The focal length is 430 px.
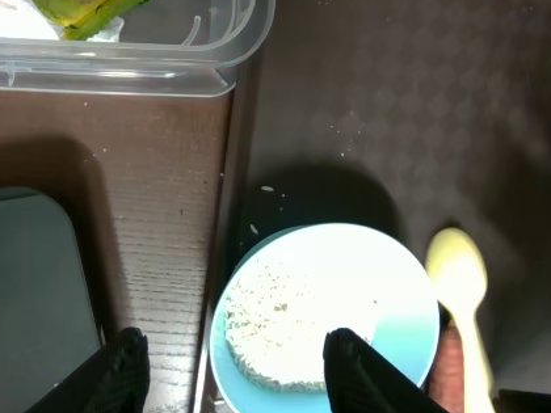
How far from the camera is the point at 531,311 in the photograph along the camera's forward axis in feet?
0.990

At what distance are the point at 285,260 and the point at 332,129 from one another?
8.0 cm

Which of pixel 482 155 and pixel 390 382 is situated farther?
pixel 482 155

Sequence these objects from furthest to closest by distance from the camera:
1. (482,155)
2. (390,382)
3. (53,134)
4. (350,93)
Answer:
(482,155)
(350,93)
(53,134)
(390,382)

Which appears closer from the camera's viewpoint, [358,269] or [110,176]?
[110,176]

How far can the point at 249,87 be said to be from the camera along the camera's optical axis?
0.234 meters

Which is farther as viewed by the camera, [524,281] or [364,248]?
[524,281]

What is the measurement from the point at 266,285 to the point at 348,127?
0.334 feet

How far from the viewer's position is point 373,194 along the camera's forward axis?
262 millimetres

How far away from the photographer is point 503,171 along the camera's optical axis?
278 mm

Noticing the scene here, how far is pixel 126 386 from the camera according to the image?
0.080m

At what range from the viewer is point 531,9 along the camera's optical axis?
26.4 centimetres

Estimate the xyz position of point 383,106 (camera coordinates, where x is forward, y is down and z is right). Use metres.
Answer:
(0.254, -0.058, 0.062)

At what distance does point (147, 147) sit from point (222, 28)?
76 millimetres

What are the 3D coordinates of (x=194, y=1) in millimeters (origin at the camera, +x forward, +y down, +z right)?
(220, -108, -43)

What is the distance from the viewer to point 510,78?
268 mm

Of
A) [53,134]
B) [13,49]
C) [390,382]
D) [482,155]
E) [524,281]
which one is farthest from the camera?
[524,281]

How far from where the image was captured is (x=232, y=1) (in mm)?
222

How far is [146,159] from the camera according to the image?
0.230 m

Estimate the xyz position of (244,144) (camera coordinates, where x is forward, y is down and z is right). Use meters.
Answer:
(0.239, -0.035, -0.018)

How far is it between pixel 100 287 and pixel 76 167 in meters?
0.070

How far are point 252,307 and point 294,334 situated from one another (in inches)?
1.21

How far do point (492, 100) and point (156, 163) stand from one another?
20.3 centimetres
